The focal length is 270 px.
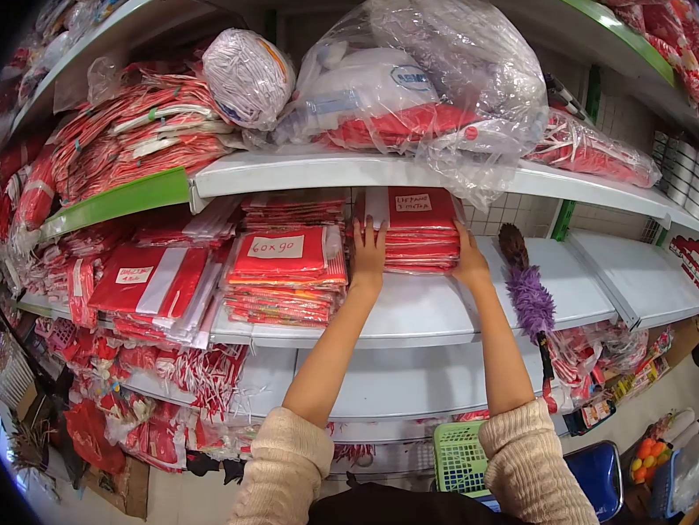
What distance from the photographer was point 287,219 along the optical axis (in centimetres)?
54.7

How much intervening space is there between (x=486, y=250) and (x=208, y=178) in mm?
672

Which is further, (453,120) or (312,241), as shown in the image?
(312,241)

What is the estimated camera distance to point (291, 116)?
0.315 m

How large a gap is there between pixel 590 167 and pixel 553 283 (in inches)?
15.14

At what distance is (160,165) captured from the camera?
0.982ft

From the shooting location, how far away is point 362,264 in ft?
1.670

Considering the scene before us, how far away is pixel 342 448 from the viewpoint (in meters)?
1.040

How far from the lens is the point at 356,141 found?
0.273 metres

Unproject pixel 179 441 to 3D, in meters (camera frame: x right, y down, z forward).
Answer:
(-0.881, 0.889, 0.945)

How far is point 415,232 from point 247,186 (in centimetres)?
36.2

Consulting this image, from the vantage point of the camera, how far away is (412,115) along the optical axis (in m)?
0.216

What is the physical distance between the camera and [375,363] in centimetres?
80.8

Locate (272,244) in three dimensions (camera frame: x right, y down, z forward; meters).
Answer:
(-0.142, -0.033, 0.485)

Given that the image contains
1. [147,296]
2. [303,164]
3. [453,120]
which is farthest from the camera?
[147,296]

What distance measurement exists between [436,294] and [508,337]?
0.183 meters

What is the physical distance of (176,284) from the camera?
0.444 metres

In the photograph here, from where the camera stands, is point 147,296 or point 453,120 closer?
point 453,120

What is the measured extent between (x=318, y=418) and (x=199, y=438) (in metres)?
1.119

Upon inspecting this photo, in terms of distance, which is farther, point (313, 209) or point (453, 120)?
point (313, 209)

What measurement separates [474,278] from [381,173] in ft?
0.983

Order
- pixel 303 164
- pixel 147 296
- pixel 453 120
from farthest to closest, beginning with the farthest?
pixel 147 296, pixel 303 164, pixel 453 120

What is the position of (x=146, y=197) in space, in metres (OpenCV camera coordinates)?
(-0.374, -0.117, 0.382)
